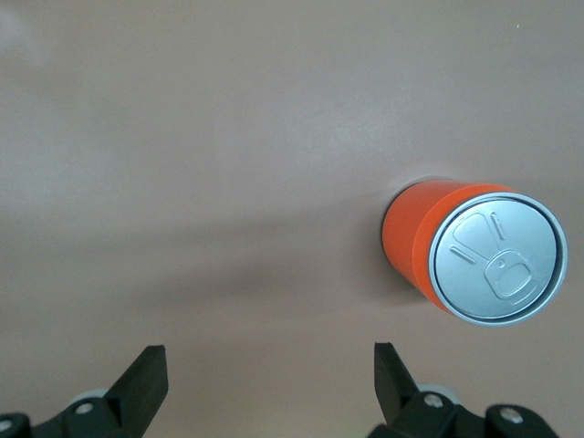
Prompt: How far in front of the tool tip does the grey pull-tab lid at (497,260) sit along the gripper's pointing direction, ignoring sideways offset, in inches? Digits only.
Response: 10.0

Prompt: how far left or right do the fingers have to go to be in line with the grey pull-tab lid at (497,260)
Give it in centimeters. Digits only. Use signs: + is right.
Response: 25.7

